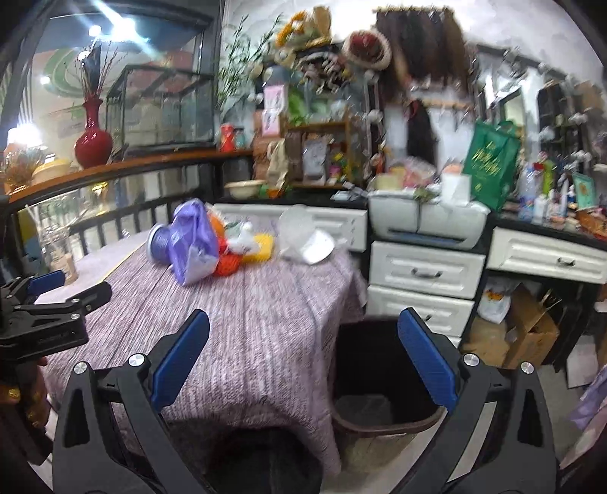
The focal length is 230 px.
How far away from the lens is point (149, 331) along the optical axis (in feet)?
0.769

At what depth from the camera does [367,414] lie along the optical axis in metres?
0.510

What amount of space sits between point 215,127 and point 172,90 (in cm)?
44.6

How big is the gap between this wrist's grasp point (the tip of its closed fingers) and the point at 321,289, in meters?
0.210

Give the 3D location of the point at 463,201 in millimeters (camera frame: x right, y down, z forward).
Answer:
(507, -143, 613)

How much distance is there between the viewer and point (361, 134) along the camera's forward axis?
1.007m

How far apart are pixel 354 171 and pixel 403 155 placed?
0.262m

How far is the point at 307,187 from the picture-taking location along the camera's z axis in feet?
3.608

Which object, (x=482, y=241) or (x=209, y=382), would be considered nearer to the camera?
(x=209, y=382)

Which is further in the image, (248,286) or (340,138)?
(340,138)

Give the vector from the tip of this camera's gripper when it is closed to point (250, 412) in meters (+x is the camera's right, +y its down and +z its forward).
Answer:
(-0.058, 0.136, 0.064)

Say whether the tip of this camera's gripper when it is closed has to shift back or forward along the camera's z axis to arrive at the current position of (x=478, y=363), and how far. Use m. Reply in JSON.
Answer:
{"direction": "back", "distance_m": 0.071}

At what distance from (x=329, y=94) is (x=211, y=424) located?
1316 millimetres

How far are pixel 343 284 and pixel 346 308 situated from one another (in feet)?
0.403

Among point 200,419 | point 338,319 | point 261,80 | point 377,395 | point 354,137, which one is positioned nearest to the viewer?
point 200,419

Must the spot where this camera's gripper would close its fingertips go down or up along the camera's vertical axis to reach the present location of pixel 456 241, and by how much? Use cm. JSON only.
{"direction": "up", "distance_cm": 5.3}

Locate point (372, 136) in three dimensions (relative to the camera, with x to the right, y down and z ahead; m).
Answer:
(0.321, -0.517, 0.995)

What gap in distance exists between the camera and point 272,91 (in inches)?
44.63

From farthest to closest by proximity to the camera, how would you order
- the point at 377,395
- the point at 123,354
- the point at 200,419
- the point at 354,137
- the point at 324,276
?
the point at 354,137
the point at 377,395
the point at 324,276
the point at 123,354
the point at 200,419

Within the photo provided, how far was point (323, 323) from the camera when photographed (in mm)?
275

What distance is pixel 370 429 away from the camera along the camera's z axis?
25.0cm

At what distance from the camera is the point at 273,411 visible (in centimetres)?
20.8

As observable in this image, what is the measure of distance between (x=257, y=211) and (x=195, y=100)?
1.013 m

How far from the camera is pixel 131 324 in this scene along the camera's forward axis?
24.2 centimetres

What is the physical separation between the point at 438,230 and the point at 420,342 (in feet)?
2.297

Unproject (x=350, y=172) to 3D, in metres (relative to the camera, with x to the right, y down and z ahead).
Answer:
(0.220, -0.356, 1.085)

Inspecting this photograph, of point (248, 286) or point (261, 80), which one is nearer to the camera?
point (248, 286)
